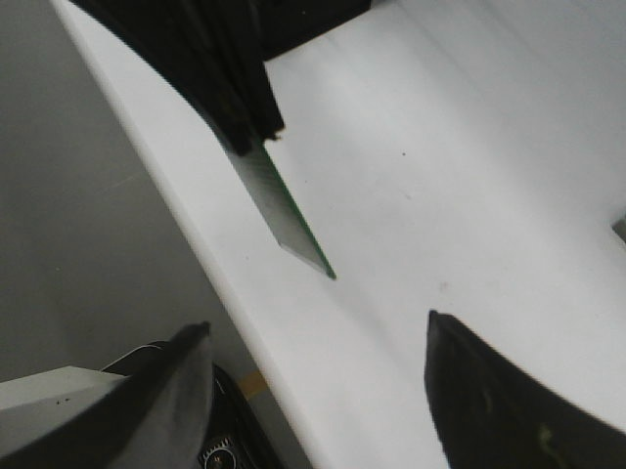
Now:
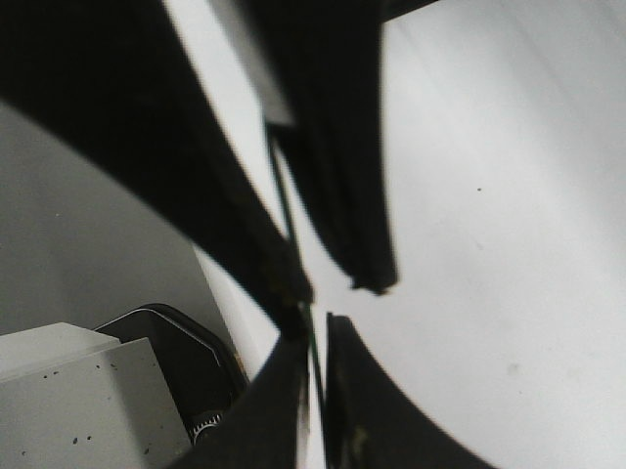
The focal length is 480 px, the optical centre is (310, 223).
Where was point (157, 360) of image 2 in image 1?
hidden
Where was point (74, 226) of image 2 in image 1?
[74, 278]
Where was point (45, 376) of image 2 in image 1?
[58, 402]
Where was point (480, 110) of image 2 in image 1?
[400, 96]
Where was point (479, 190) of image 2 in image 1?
[404, 154]
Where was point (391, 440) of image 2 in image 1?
on the gripper
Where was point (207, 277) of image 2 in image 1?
[193, 244]
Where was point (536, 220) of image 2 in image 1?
[452, 173]
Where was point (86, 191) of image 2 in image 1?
[83, 244]
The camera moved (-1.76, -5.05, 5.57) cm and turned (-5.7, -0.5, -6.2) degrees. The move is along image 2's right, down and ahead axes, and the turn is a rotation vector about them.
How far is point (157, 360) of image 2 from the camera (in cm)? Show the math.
Same point in image 1: hidden, so can't triangulate
Depth by eye ≈ 82.1 cm
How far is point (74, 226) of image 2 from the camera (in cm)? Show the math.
Same point in image 1: (74, 278)
Lens distortion: small
Without the rotation = (74, 278) rotated by (5.7, 0.5, 6.2) degrees = (78, 205)
Disparity in y = 205 - 226 = -21 px
Pixels from centre = 205 - 223 = -18 px
Depth = (focal length × move down - pixels from centre × move ahead) / disparity = (480 × (-5.05) - (-18) × 5.57) / (-21) = (-2424 - (-100.26)) / (-21) = -2323.74 / (-21) = 110.7 cm
